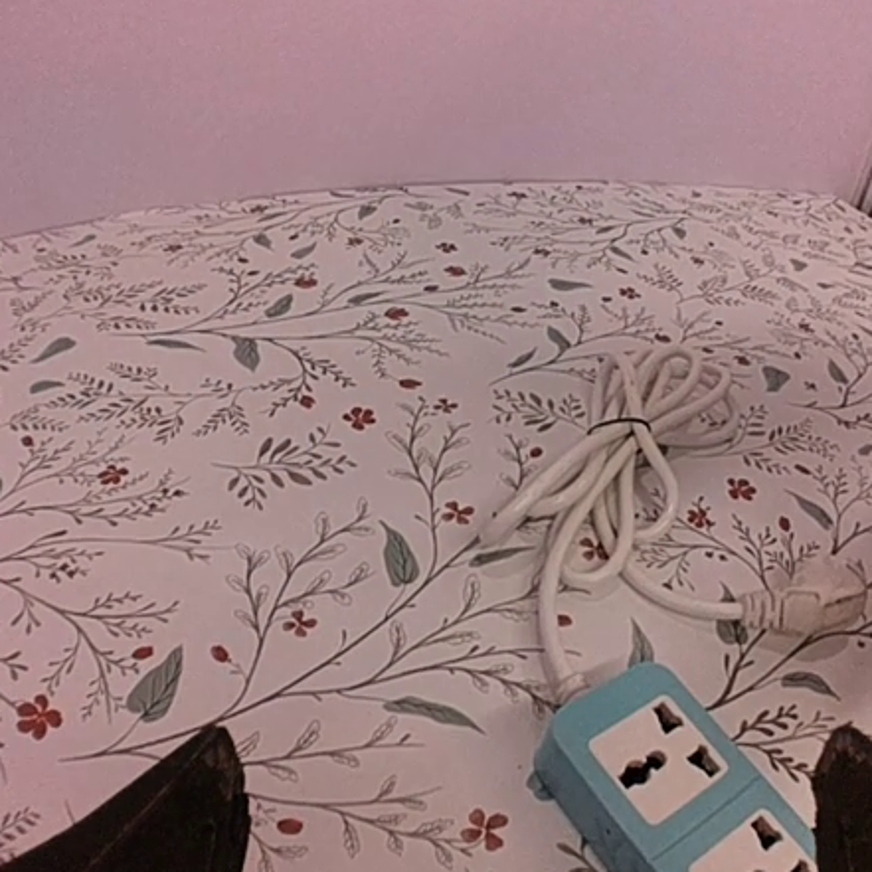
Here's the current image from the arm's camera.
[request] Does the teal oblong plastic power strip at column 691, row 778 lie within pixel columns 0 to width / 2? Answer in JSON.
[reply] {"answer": "no"}
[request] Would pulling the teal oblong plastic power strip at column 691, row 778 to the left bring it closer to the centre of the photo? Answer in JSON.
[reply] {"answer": "yes"}
